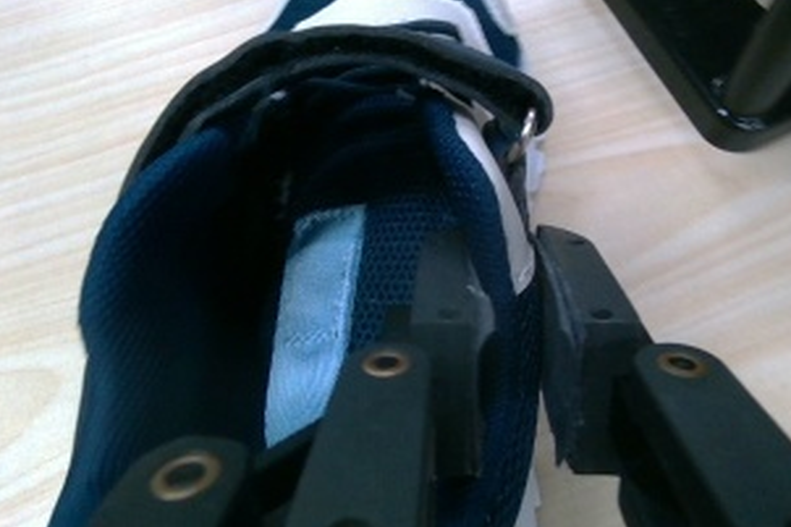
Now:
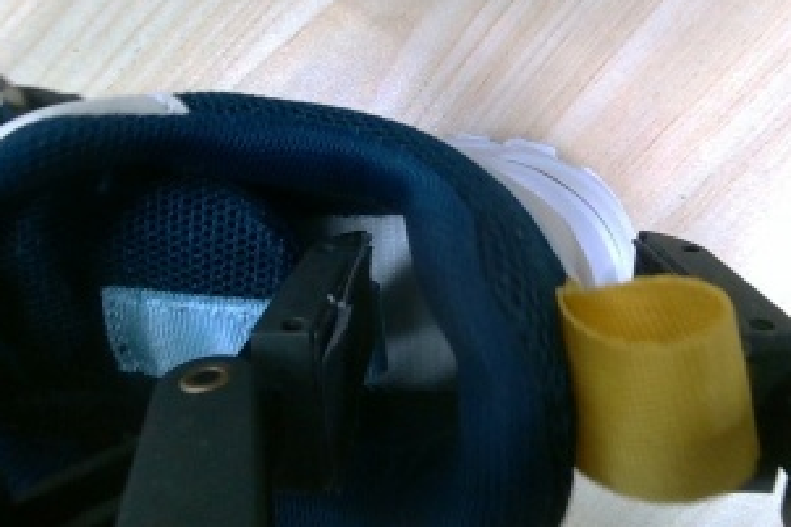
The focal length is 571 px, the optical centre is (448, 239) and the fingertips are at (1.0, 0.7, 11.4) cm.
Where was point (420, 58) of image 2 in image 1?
[739, 217]
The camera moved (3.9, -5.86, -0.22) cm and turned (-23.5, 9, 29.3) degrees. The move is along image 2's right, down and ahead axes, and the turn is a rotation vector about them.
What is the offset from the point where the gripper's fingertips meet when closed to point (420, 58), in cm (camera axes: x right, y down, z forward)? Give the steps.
Match in image 1: (739, 217)
Lens distortion: small
Corrected for the turn = (739, 217) rotated by (23.5, -9, -29.3) degrees = (558, -154)
Disparity in y = -154 − 58 = -212 px
Pixels from centre = -154 − 239 = -393 px
Depth = (focal length × move down − pixels from centre × move ahead) / disparity = (571 × (-5.86) − (-393) × (-0.22)) / (-212) = (-3346.06 − 86.46) / (-212) = -3432.52 / (-212) = 16.2 cm
Right of the camera = (x − centre x) × depth / focal length = (420 − 448) × 16.2 / 571 = -0.8 cm
Down from the camera = (y − centre y) × depth / focal length = (58 − 239) × 16.2 / 571 = -5.1 cm
From the fingertips = (right, down, depth) − fingertips = (-0.8, -5.1, 16.2) − (1.0, 0.7, 11.4) = (-1.8, -5.8, 4.8) cm
Between the fingers? no
